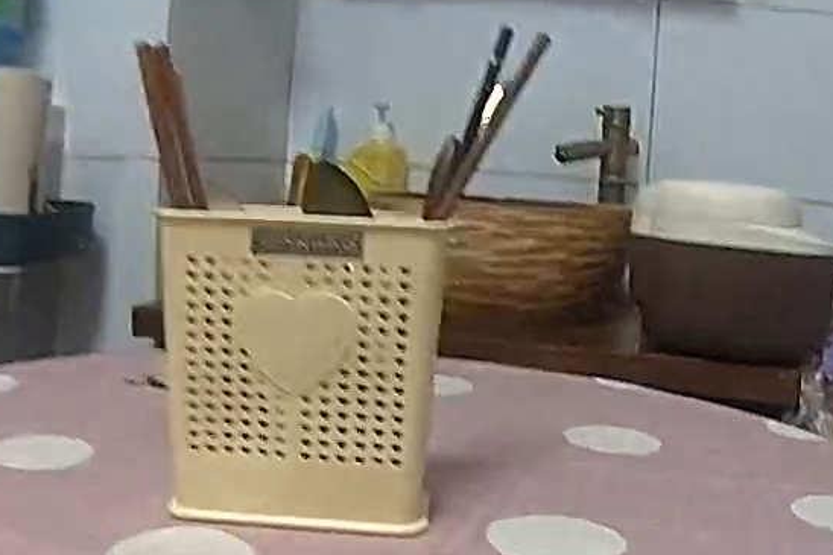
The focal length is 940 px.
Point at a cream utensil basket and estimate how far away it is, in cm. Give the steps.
Pixel: (300, 318)
Edge pixels: (169, 358), (431, 378)
Size in the image = sqrt((431 - 169)^2 + (378 - 358)^2) = 263 px
Physical size ≈ 13.0 cm
Depth = focal length * physical size / size in the image = 940 * 13.0 / 263 = 46.5 cm
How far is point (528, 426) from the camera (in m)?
0.679
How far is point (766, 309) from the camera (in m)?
0.943
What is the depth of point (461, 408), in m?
0.722
